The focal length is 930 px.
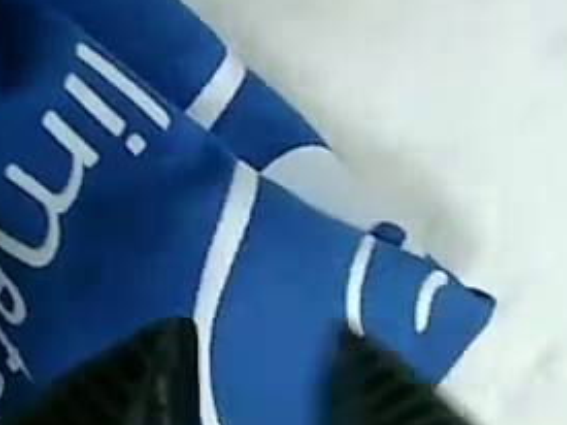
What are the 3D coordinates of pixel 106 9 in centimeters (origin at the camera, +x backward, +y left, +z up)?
(-15.2, 2.9, 3.3)

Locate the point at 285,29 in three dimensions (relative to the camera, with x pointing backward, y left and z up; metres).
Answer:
(-0.169, 0.000, 0.033)

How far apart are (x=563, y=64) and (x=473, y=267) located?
0.04 meters

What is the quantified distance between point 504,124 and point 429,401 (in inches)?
2.95

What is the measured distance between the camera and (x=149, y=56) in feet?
0.50

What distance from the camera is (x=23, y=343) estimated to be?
0.493ft

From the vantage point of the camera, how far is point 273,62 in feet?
0.56

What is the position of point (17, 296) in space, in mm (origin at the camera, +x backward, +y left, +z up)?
(-149, 43, -14)

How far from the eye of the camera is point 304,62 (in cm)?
17.1

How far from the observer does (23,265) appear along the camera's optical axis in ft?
0.48

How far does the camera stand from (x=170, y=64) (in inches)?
6.07

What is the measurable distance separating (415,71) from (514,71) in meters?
0.02

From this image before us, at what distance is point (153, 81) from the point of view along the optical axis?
6.04 inches

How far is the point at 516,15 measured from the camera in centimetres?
17.3

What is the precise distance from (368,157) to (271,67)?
25 millimetres

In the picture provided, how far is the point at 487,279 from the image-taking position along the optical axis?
0.18m
